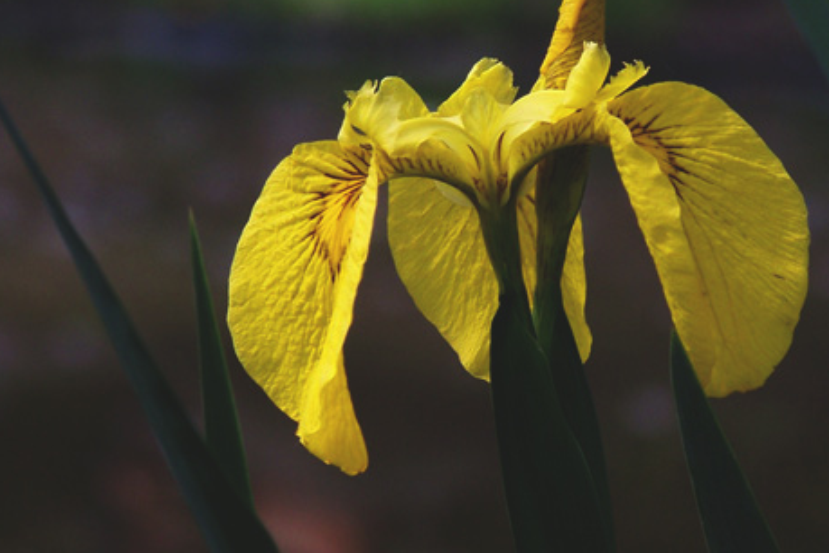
Guess how far the drooping petal at x=307, y=290 is from the lens.
Approx. 0.284 m.
